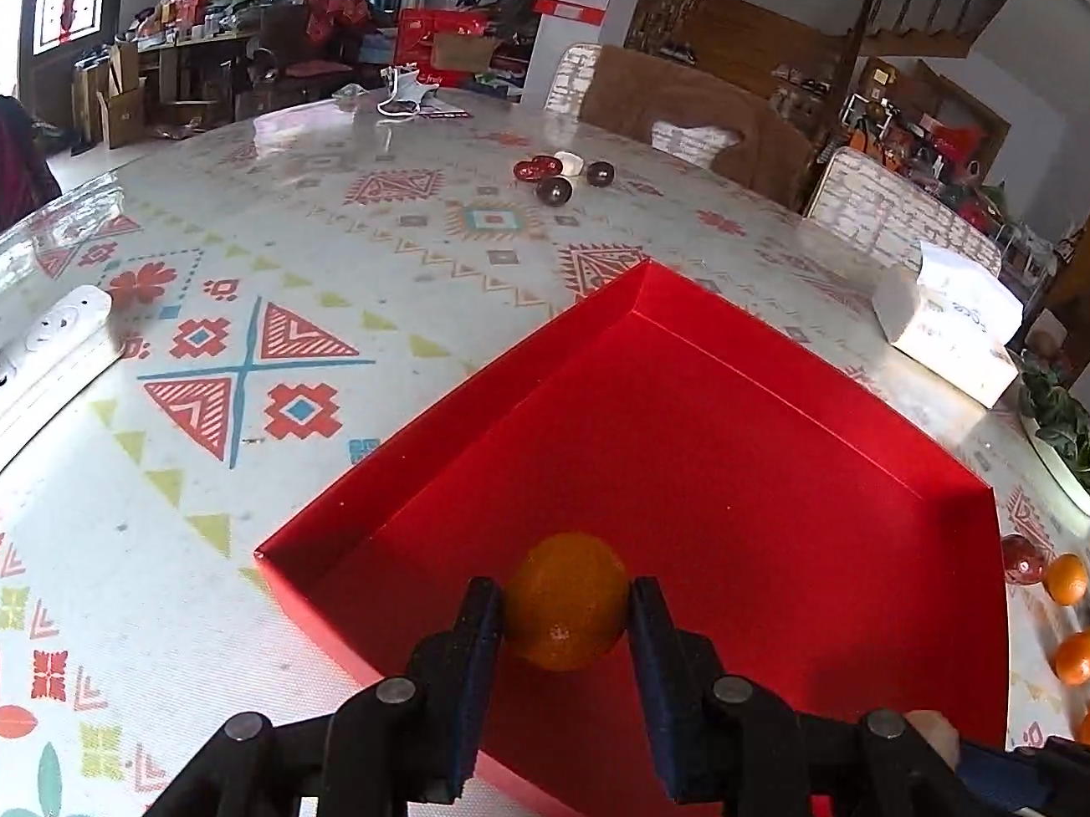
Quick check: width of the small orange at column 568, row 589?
2.8 centimetres.

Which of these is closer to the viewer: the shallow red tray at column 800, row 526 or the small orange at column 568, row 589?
The small orange.

